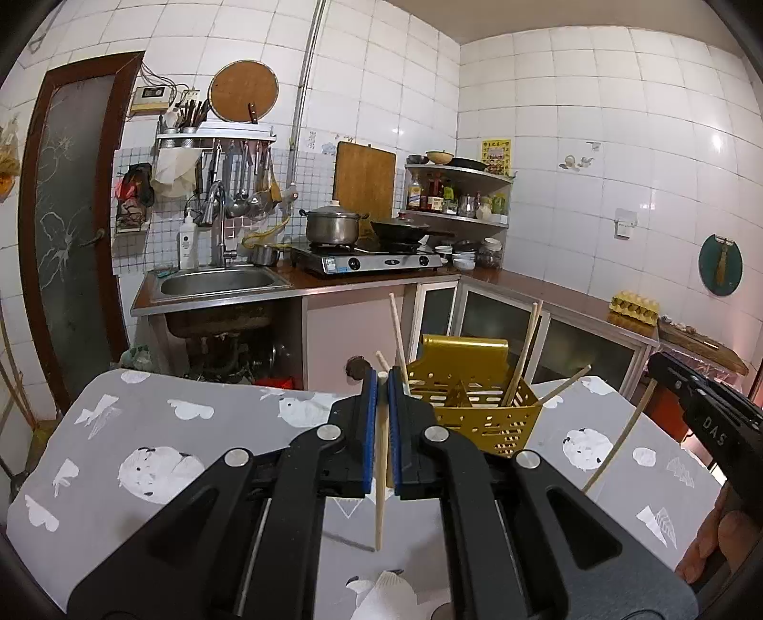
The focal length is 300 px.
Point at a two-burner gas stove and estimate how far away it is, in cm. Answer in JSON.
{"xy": [364, 257], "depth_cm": 125.5}
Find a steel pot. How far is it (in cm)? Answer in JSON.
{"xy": [332, 224], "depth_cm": 124.4}
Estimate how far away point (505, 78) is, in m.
1.608
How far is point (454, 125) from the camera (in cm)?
203.1
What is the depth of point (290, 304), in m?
1.113
